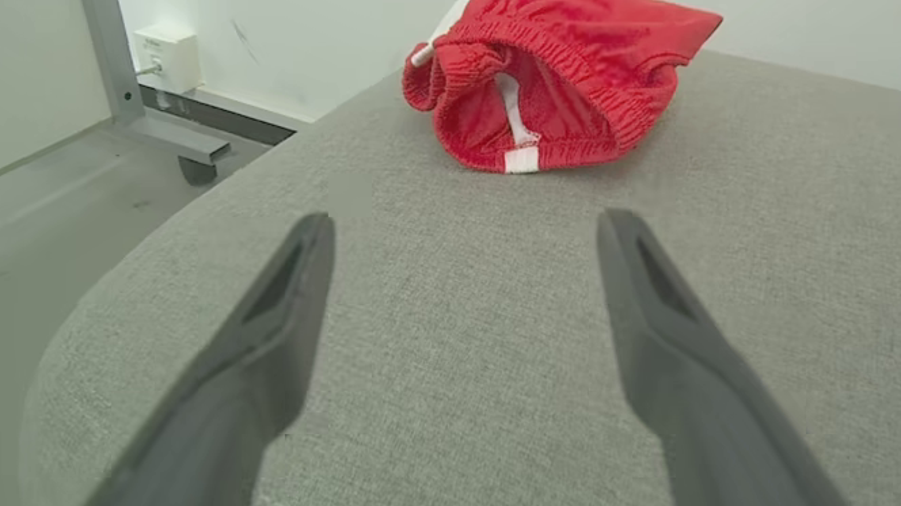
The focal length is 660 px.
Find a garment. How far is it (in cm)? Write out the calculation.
Position in the image: (555, 69)
Edge pixels: (428, 37), (662, 113)
Apparent size = √((662 − 428)² + (113 − 37)²) = 246 px
Physical size ≈ 13.0 cm
Depth = focal length × physical size / apparent size = 660 × 13.0 / 246 = 34.9 cm
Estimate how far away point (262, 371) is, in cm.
7.7
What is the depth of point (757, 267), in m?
0.288
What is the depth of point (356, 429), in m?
0.241
